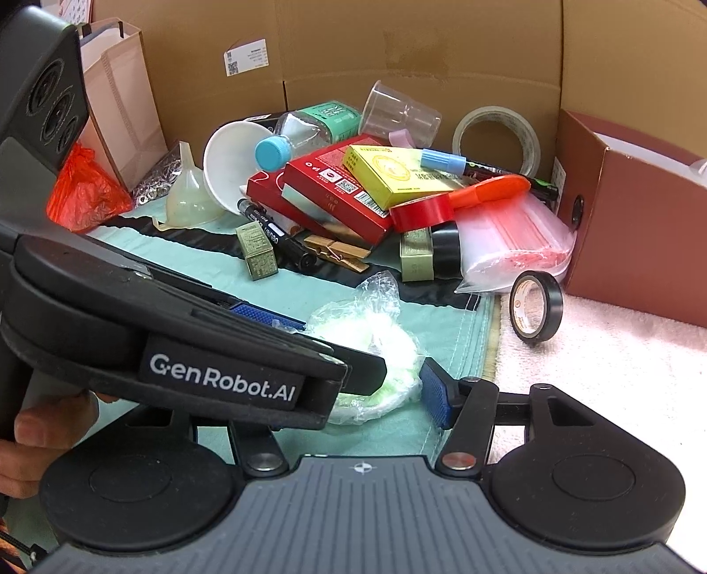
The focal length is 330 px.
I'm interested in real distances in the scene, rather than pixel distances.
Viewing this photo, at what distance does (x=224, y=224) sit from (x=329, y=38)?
10.04 inches

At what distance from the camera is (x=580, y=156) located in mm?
192

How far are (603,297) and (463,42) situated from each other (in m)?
0.286

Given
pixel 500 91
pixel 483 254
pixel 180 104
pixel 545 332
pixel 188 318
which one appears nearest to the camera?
pixel 188 318

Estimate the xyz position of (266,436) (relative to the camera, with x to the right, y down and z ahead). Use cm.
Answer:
(-2.4, 3.6, 7.2)

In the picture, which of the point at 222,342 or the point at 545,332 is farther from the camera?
the point at 545,332

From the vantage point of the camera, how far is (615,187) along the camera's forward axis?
0.476ft

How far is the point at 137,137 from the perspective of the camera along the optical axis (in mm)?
395

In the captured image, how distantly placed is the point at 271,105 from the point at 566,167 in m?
0.369

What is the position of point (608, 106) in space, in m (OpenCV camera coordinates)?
(0.259, -0.192, 0.238)

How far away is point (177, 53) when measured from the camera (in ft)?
1.209

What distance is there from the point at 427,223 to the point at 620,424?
6.89 inches

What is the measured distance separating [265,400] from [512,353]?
0.146m

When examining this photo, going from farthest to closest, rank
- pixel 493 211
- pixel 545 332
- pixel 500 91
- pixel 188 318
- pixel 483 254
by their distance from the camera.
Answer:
pixel 500 91
pixel 493 211
pixel 483 254
pixel 545 332
pixel 188 318

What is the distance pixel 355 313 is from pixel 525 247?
0.412 feet

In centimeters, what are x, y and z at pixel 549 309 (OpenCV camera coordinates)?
(9.8, 1.2, 15.5)

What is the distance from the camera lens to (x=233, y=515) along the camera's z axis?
4.1cm

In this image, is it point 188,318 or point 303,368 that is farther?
point 303,368

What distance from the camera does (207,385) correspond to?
6.1 cm

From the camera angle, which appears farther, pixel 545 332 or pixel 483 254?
pixel 483 254

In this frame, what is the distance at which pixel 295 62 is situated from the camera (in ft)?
1.121

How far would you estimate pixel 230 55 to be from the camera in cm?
35.7

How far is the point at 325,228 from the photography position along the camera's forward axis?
0.274 m
